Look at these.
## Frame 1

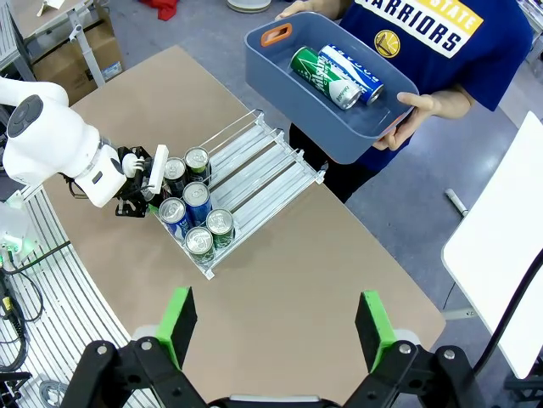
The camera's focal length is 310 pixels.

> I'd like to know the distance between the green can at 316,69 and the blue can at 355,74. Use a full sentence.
The blue can at 355,74 lies at a distance from the green can at 316,69 of about 7.1 cm.
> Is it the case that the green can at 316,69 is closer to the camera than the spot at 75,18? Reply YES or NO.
YES.
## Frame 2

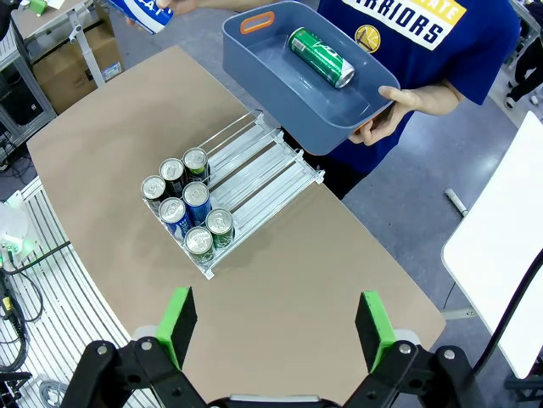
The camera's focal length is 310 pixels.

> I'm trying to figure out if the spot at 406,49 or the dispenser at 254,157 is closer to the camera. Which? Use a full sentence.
The spot at 406,49 and the dispenser at 254,157 differ in depth, and the closer of them is the spot at 406,49.
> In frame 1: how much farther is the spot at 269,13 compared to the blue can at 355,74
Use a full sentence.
The additional distance from the camera to the spot at 269,13, beyond the blue can at 355,74, is 174.1 cm.
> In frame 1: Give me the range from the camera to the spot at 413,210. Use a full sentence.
From the lens, the spot at 413,210 is about 183.6 cm away.
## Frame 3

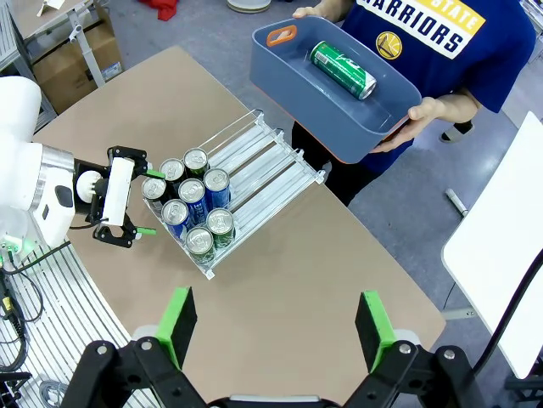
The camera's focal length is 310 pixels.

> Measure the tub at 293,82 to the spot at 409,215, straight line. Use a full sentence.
Measured point to point, the tub at 293,82 and the spot at 409,215 are 162.9 cm apart.
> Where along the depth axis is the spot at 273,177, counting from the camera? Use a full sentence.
The spot at 273,177 has a depth from the camera of 75.8 cm.
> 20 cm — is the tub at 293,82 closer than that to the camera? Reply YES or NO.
NO.
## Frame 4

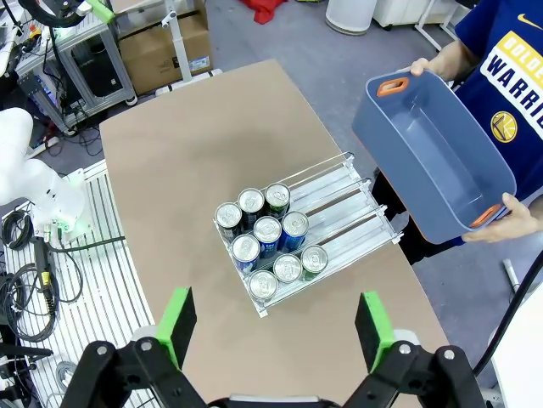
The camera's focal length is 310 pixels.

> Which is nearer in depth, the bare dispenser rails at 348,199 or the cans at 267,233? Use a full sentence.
Of the two, the bare dispenser rails at 348,199 and the cans at 267,233, the one nearest the camera is the cans.
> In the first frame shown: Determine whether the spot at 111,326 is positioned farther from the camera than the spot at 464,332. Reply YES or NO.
NO.
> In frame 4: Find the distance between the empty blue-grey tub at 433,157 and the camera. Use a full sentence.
From the lens, the empty blue-grey tub at 433,157 is about 51.8 cm away.
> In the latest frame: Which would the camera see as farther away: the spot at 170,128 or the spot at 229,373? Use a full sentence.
Comparing the spot at 170,128 with the spot at 229,373, the object at greater depth is the spot at 170,128.
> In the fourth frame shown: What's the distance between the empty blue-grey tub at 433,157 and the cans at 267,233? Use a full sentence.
distance from the empty blue-grey tub at 433,157 to the cans at 267,233 is roughly 34.8 cm
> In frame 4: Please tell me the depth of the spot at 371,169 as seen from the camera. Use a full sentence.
The spot at 371,169 sits 178.6 cm from the camera.
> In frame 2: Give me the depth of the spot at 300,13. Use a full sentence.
Relative to the camera, the spot at 300,13 sits at a depth of 50.1 cm.
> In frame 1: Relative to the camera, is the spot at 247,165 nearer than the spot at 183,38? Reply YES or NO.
YES.
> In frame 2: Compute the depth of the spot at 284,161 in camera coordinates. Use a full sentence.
Looking through the camera, the spot at 284,161 is about 77.5 cm away.
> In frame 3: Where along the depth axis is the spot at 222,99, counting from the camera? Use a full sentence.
The spot at 222,99 is at a depth of 83.1 cm.
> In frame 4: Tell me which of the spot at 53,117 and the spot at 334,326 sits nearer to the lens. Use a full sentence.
Of the spot at 53,117 and the spot at 334,326, the shallower in depth is the spot at 334,326.
